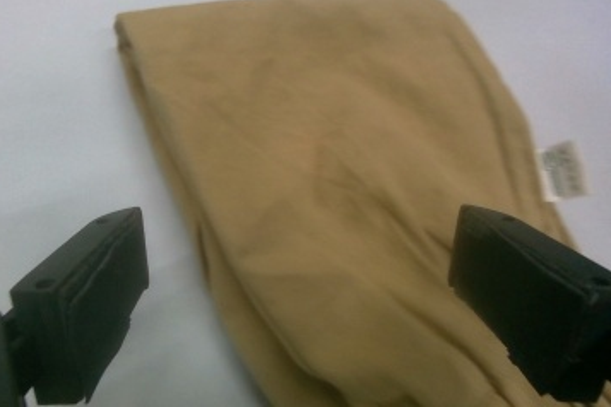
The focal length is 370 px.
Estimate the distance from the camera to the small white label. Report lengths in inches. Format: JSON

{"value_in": 6.5}

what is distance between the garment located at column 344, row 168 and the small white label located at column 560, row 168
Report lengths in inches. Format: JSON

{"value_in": 4.0}

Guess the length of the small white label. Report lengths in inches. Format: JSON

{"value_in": 0.9}

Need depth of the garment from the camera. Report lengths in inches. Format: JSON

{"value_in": 5.7}

